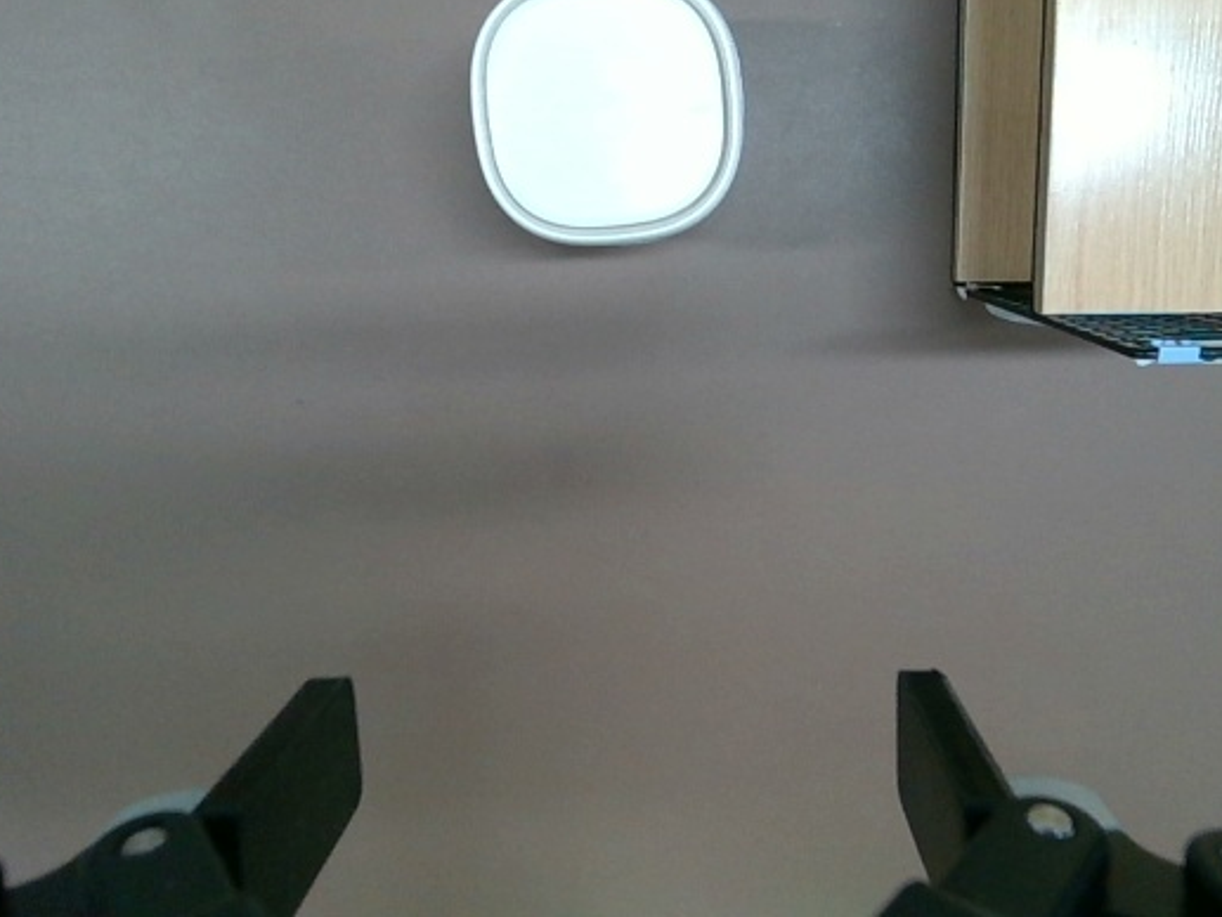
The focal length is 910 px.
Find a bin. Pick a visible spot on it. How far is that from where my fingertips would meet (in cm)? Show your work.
Where the fingertips would meet: at (636, 664), depth ≈ 15.5 cm
Bin: at (611, 105), depth ≈ 44.2 cm
Ahead = object depth − fingertip depth = 44.2 − 15.5 = 28.7 cm
Right of the fingertips ≈ -3.0 cm
Down from the fingertips ≈ -17.3 cm
Total distance = √(ahead² + right² + down²) = √(28.7² + (-3.0)² + (-17.3)²) = 33.6 cm
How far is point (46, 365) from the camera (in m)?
0.61
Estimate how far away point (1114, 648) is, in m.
0.63
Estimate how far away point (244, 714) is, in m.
0.65
